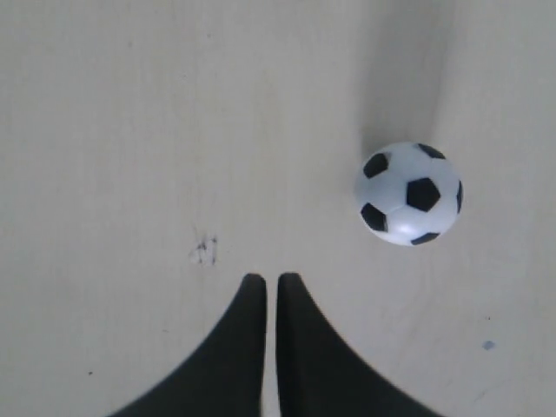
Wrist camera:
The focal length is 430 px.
Tell me the distance between the camera and the small dark scuff at pixel (204, 250). Give it in cm. Use a full sentence. Answer: The z-distance from the camera to the small dark scuff at pixel (204, 250) is 16.9 centimetres.
Tell me the distance from the viewpoint to the point at (387, 65). Give it in cm. Use a full sentence. Answer: The distance between the lens and the point at (387, 65) is 16.0 centimetres.
The ball at pixel (408, 194) vs the point at (182, 148), which is nearer the lens? Use a full sentence. Answer: Looking at the ball at pixel (408, 194) and the point at (182, 148), the camera sits closer to the ball at pixel (408, 194).
